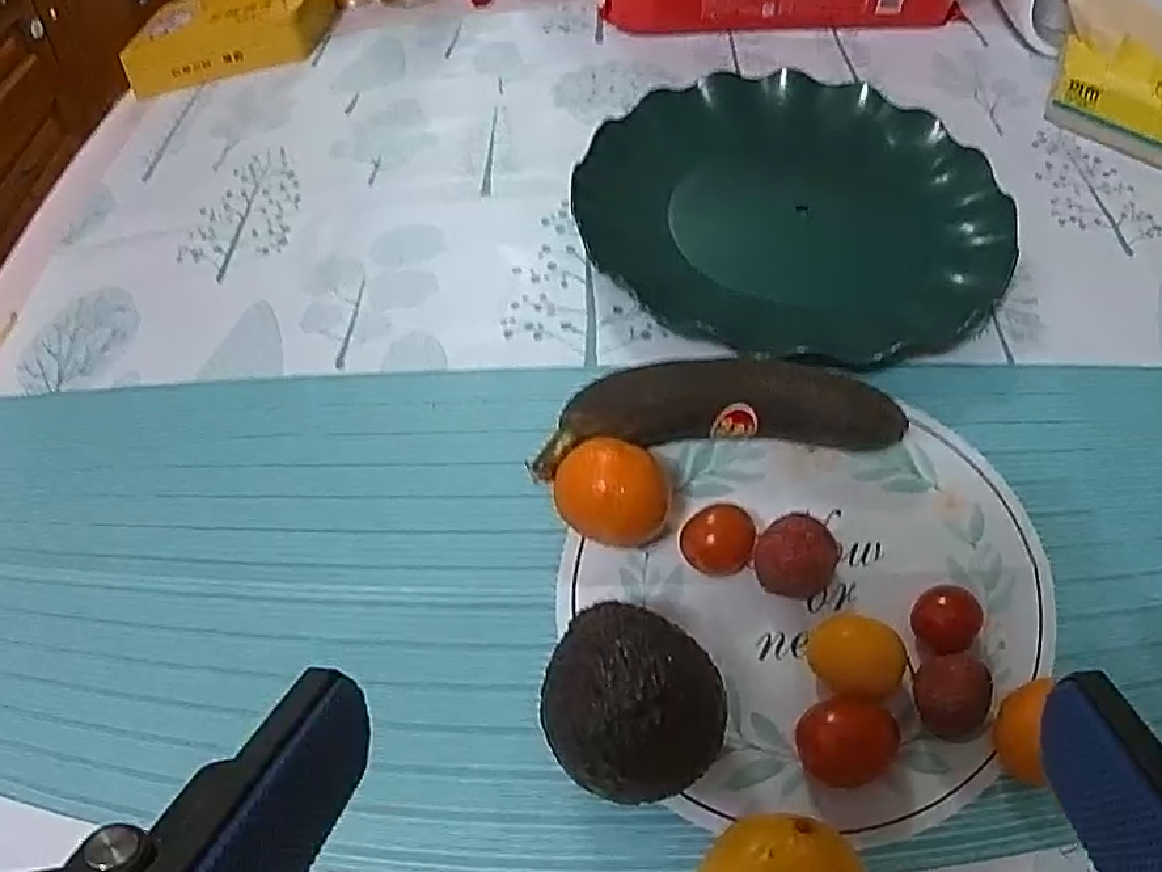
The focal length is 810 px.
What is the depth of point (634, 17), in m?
0.537
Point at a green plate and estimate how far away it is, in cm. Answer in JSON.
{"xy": [793, 218], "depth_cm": 42.7}
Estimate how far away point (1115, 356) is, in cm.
39.1
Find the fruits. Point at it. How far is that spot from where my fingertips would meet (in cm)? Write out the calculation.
Where the fingertips would meet: at (693, 659), depth ≈ 13.1 cm
Fruits: at (852, 657), depth ≈ 27.5 cm
Forward = object depth - fingertip depth = 27.5 - 13.1 = 14.4 cm
Right of the fingertips ≈ 5.6 cm
Down from the fingertips ≈ 3.9 cm
Straight-line distance = sqrt(forward^2 + right^2 + down^2) = sqrt(14.4^2 + 5.6^2 + 3.9^2) = 15.9 cm
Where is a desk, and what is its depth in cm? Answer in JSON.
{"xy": [177, 559], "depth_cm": 31.2}
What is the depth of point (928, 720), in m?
0.272
